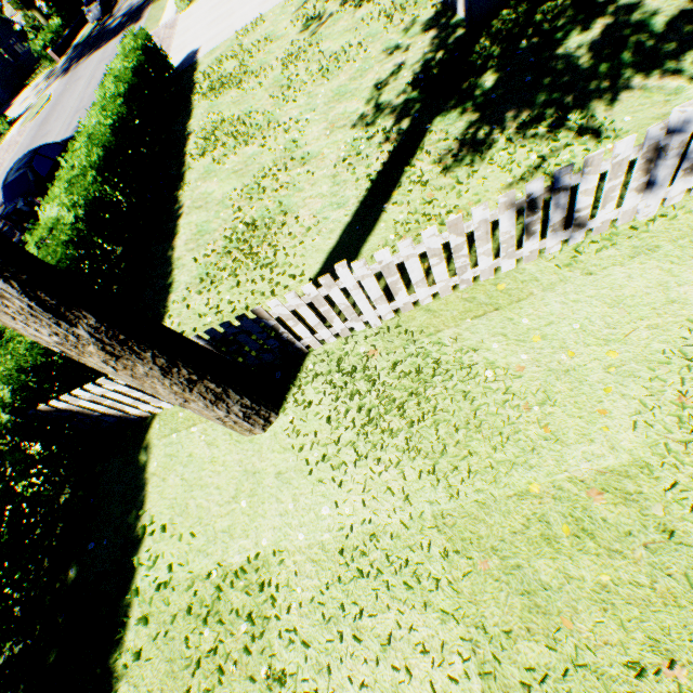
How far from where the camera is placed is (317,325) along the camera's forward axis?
4688 millimetres

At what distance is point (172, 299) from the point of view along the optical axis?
289 inches

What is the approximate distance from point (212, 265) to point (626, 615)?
772 cm

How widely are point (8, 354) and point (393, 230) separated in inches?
249

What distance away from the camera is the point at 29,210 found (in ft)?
36.9

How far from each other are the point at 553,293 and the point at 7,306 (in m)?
5.21

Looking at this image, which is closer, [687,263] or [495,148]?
[687,263]

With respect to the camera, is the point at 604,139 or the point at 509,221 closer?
the point at 509,221

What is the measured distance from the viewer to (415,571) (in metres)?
3.44

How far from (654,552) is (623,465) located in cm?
70

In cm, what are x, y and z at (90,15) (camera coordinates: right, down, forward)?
(-2543, -3285, 3441)

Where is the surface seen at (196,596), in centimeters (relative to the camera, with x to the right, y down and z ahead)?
(-183, 304, 422)

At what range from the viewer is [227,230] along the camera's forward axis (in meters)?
7.73

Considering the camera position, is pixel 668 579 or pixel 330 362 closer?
pixel 668 579

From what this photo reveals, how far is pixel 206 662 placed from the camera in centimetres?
384

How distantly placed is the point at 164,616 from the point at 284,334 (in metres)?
3.79

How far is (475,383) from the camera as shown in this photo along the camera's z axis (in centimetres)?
404

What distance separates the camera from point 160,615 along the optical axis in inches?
169

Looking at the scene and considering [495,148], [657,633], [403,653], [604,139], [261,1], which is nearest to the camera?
[657,633]

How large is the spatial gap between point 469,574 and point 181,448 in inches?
170

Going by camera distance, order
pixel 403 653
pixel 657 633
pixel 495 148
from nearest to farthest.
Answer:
pixel 657 633
pixel 403 653
pixel 495 148

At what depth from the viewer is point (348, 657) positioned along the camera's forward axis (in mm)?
3355

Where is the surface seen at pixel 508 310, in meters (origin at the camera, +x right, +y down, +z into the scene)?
(2.02, -0.45, 4.32)
